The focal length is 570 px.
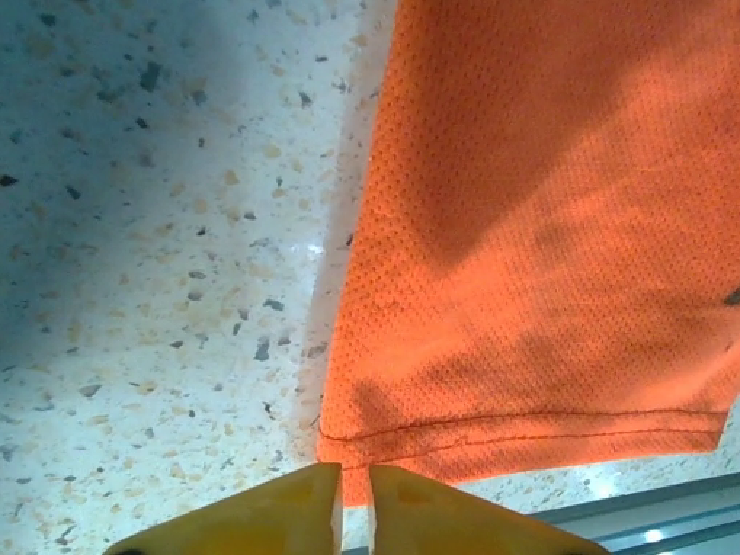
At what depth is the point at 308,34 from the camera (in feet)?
0.282

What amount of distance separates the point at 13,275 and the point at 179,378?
0.113 ft

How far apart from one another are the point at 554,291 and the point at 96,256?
0.094 meters

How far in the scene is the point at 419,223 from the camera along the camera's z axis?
10.5 cm

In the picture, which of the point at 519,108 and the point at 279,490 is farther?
the point at 519,108

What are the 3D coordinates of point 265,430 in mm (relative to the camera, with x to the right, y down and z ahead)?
(-23, 33, 121)

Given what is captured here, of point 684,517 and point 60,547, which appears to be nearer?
point 60,547

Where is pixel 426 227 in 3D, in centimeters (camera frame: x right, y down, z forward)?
(1.0, -0.9, 10.5)

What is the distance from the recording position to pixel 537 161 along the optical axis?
109 mm

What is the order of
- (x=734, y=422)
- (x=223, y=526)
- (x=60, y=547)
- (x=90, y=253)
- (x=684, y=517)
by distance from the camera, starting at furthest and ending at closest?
(x=684, y=517) → (x=734, y=422) → (x=60, y=547) → (x=90, y=253) → (x=223, y=526)

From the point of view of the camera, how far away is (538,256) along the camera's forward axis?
0.396 ft

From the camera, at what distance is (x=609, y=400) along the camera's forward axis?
0.496ft

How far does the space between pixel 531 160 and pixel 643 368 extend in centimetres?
7.3

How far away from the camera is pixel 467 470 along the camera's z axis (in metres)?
0.141

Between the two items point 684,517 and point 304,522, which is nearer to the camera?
point 304,522

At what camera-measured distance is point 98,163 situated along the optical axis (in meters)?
0.083

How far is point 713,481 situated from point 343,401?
0.184 metres

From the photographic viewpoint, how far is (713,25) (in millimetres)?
112

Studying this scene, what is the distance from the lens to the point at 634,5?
10.3 centimetres

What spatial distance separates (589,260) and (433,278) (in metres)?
0.041

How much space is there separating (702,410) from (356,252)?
0.428 feet

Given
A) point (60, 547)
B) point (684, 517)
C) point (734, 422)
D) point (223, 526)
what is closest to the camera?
point (223, 526)

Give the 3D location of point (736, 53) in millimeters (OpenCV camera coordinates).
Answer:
(74, -46, 118)
